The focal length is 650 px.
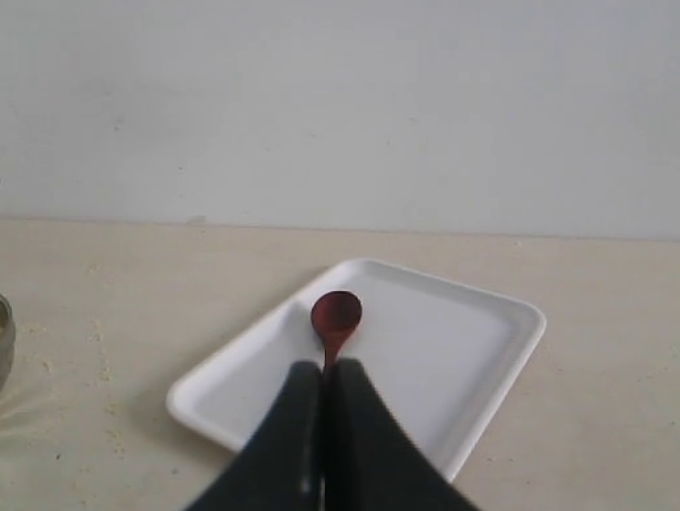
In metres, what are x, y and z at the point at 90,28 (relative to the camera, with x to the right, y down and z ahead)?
(-0.249, -0.226, 0.638)

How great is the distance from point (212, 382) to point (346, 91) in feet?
1.052

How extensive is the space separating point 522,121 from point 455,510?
60.3 centimetres

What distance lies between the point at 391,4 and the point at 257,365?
349 mm

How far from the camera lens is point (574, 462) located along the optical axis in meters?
0.404

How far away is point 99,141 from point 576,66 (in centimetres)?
49.0

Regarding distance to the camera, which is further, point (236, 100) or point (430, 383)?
point (236, 100)

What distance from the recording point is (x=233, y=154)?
2.243 feet

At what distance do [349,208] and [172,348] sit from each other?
0.867 ft

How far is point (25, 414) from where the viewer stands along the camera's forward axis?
44.5 cm

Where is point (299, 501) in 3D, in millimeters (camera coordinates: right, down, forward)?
(-5, 28, 74)

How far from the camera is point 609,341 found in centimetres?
51.8

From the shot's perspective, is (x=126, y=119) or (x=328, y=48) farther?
(x=126, y=119)

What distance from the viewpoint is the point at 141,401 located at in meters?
0.456

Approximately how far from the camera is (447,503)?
0.075m

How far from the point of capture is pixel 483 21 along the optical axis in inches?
23.32

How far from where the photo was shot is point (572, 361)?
0.496 metres

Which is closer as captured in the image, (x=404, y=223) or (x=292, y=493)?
(x=292, y=493)

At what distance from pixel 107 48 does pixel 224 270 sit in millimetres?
255

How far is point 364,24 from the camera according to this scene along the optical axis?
60.6 centimetres

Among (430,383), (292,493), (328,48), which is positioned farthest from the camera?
(328,48)

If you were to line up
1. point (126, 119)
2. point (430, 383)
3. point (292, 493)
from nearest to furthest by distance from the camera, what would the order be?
1. point (292, 493)
2. point (430, 383)
3. point (126, 119)

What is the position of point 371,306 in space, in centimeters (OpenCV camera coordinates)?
(2.7, 4.4, 56.5)
